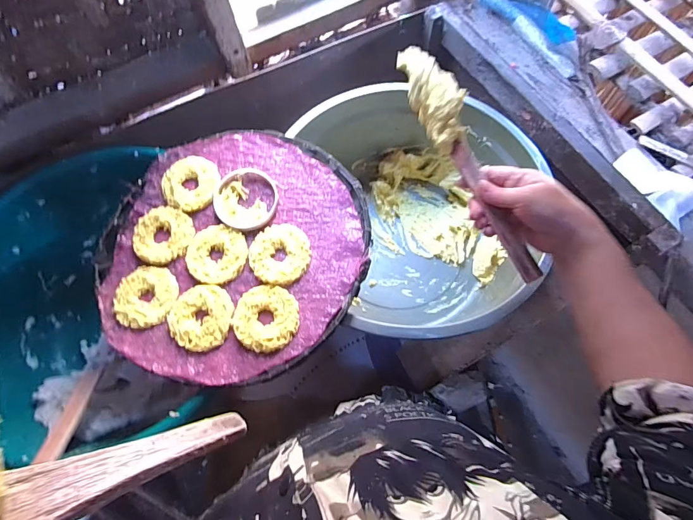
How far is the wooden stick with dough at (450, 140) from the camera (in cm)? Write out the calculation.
Opposite edges: (408, 47), (541, 277)
True size ≈ 28.7 cm
Apparent size = √((541 − 408)² + (277 − 47)²) = 266 px
Focal length ≈ 380 px
Depth = focal length × true size / apparent size = 380 × 28.7 / 266 = 41.0 cm
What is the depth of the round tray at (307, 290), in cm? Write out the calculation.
Opposite edges: (111, 261), (370, 261)
True size ≈ 34.1 cm
Apparent size = 370 − 111 = 259 px
Depth = focal length × true size / apparent size = 380 × 34.1 / 259 = 50.0 cm
